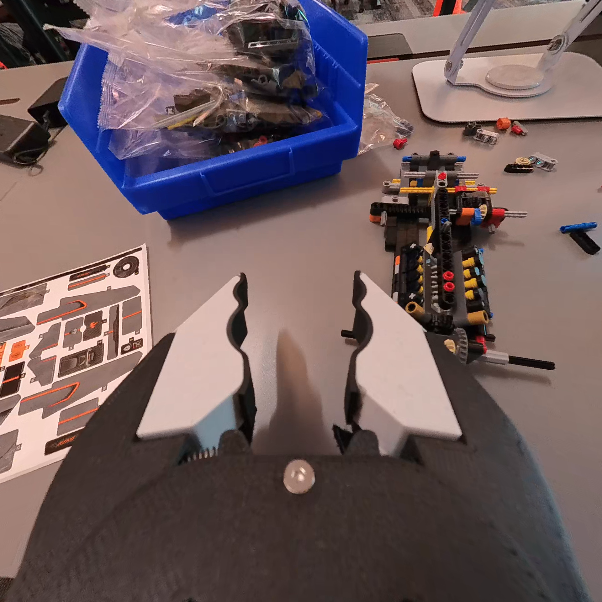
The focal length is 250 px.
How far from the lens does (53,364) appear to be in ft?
0.61

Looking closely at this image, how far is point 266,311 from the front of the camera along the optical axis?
19.4cm

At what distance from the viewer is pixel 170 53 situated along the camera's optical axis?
18.2 centimetres

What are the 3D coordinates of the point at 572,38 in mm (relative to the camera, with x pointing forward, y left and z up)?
(306, -329, 317)

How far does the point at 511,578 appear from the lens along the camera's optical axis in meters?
0.04

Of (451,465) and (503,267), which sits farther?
(503,267)

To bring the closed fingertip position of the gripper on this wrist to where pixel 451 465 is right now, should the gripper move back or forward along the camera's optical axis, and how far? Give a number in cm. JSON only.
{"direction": "back", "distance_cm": 9.7}

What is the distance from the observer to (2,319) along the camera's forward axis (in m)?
0.21

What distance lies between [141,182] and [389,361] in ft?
0.74

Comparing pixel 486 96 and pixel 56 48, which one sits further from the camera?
pixel 56 48

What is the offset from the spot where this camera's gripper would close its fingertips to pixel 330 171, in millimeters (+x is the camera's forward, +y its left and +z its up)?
(106, -30, 117)

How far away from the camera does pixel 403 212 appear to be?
0.699ft

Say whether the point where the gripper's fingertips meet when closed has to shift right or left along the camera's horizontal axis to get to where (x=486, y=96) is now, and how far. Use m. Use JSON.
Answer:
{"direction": "right", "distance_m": 0.229}

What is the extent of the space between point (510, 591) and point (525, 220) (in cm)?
26.6

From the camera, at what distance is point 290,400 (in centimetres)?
16.1

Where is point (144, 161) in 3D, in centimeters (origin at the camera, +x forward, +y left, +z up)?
(22.2, 13.8, 12.3)

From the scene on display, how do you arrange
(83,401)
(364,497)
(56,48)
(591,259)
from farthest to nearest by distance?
1. (56,48)
2. (591,259)
3. (83,401)
4. (364,497)

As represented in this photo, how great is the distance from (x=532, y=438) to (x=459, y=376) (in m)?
0.12

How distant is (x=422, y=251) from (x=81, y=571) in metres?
0.19

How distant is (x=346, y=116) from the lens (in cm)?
22.4

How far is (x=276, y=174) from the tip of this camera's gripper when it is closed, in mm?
126

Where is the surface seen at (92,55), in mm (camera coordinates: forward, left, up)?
(212, 175, 206)

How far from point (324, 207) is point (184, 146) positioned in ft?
0.43

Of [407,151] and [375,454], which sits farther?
[407,151]

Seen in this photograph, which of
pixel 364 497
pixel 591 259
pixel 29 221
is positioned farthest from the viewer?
pixel 29 221

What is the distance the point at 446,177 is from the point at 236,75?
19.1cm

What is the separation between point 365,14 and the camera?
2.74 metres
